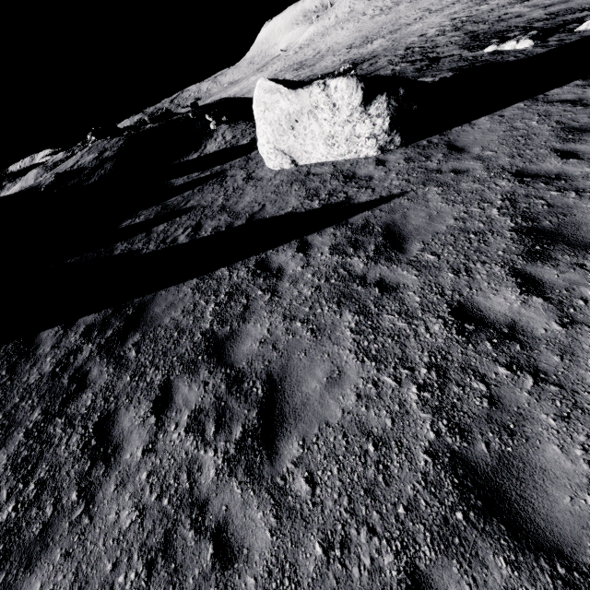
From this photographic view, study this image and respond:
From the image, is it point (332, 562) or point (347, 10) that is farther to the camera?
point (347, 10)

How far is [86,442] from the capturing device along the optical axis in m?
4.61

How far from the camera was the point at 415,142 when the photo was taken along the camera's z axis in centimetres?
893

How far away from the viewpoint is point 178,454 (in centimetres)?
403

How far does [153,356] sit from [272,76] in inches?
3033

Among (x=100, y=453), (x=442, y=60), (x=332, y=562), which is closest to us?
(x=332, y=562)

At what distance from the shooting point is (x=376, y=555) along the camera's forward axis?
2.73 m

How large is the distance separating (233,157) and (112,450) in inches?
517

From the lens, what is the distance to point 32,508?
409 centimetres

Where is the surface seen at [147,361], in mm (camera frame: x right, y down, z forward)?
(-2739, 1237, 5461)

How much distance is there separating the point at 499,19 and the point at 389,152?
2035cm

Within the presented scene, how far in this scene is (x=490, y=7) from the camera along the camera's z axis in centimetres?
2373

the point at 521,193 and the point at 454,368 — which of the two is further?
the point at 521,193

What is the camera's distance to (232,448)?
386cm

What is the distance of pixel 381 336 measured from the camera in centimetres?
439

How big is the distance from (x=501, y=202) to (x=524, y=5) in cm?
2576

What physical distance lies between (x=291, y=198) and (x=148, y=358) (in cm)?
576

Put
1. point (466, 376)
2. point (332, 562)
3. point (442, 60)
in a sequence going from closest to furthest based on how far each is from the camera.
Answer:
point (332, 562) < point (466, 376) < point (442, 60)

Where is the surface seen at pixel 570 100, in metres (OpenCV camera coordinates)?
(7.33, -5.19, 7.86)

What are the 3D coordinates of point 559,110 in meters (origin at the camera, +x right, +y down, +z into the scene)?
(6.83, -4.78, 7.63)

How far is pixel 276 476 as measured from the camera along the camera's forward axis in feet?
11.4

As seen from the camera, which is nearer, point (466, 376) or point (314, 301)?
point (466, 376)

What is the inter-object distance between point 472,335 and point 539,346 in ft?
2.33
